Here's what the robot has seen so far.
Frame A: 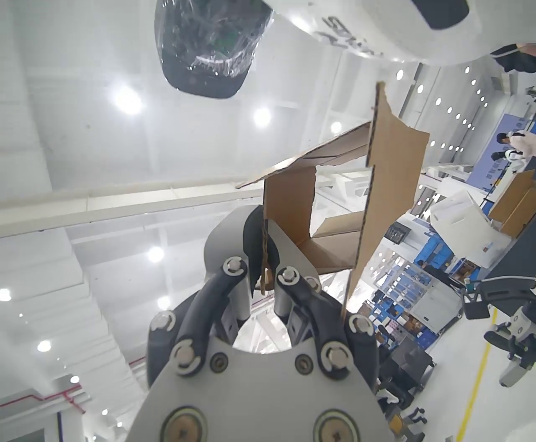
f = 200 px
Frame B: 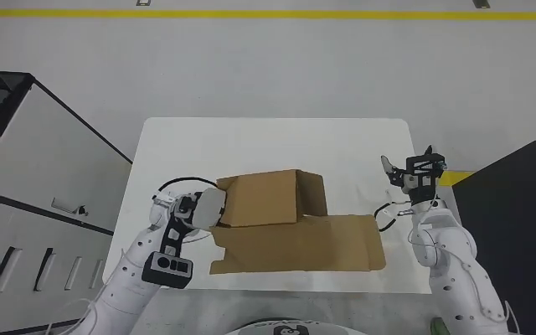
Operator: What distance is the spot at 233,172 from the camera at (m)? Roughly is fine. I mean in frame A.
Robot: 6.6 m
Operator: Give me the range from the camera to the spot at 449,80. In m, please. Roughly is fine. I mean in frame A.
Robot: 6.6 m
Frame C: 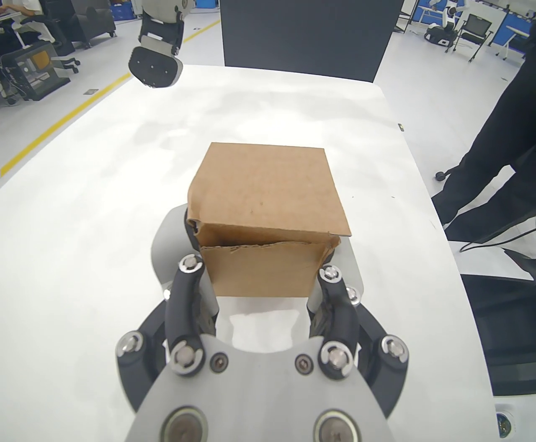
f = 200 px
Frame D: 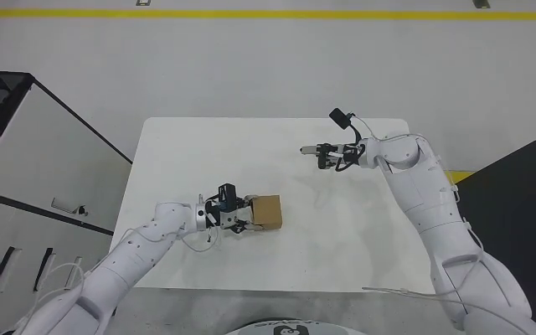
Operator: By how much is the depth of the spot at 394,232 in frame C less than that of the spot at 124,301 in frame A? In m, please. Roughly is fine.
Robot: 6.4 m
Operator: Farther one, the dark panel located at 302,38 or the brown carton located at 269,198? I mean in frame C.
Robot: the dark panel
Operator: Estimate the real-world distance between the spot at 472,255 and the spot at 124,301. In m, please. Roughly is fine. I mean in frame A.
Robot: 8.5 m
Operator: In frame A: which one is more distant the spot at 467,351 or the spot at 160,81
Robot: the spot at 160,81
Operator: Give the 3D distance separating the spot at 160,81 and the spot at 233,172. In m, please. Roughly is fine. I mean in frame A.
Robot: 3.1 m
